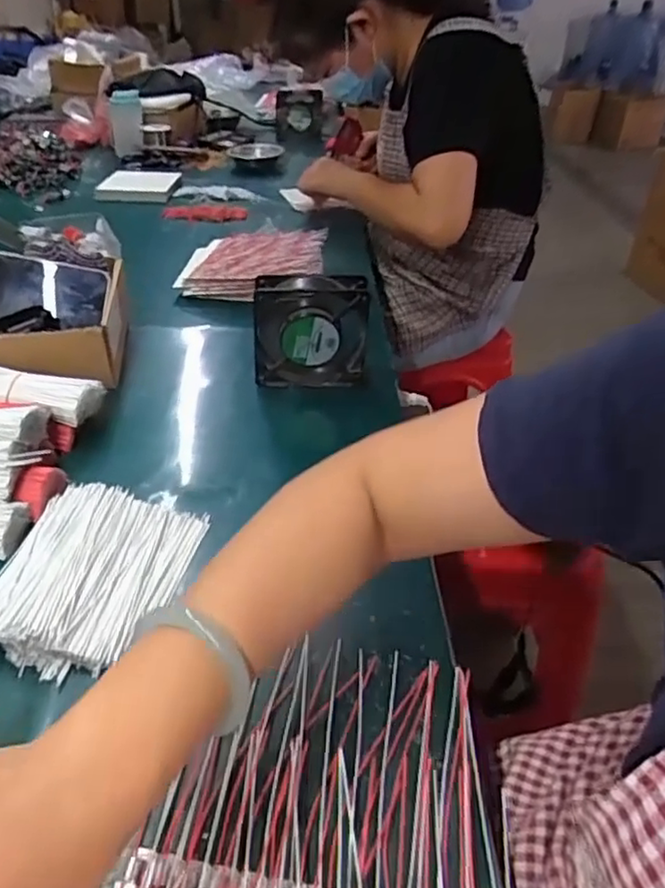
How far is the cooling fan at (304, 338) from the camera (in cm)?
70.7
